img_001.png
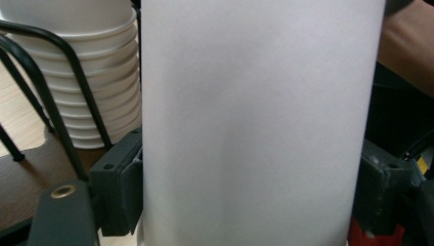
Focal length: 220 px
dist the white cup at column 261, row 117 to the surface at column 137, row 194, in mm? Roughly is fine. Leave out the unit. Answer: 50
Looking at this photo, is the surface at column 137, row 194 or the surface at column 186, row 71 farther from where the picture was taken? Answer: surface at column 137, row 194
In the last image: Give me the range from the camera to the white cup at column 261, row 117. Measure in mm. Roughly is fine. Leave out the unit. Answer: 51
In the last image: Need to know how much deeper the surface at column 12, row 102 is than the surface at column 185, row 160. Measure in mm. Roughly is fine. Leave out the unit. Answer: 203
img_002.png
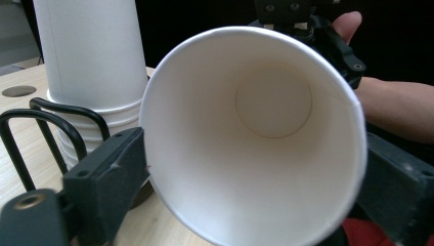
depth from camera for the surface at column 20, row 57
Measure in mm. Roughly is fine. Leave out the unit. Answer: 1331
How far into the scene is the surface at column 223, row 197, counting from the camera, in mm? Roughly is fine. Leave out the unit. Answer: 102
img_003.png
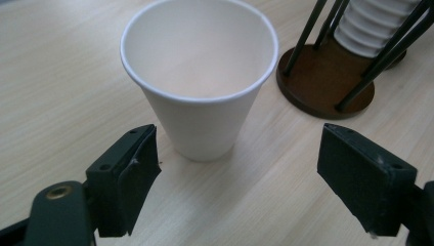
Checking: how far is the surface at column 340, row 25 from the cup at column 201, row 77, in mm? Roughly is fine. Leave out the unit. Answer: 202
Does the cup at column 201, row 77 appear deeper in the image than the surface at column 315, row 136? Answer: nope
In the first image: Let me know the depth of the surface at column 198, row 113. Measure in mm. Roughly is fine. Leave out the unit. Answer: 53
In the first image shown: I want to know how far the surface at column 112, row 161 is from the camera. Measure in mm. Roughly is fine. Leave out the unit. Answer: 69
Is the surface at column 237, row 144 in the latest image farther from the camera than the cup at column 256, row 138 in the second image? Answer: yep
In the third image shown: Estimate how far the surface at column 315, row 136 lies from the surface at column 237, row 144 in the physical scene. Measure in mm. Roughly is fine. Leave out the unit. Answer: 80
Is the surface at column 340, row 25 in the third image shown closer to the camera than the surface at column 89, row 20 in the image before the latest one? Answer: nope
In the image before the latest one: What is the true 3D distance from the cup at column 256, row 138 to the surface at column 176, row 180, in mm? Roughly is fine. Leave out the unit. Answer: 58
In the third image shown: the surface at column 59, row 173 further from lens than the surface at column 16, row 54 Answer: nope
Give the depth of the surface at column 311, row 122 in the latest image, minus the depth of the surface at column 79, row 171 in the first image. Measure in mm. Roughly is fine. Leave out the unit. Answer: 48
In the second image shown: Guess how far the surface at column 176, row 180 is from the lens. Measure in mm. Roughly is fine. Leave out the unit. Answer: 107
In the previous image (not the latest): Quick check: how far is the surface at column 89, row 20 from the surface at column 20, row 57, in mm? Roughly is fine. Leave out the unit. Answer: 1643
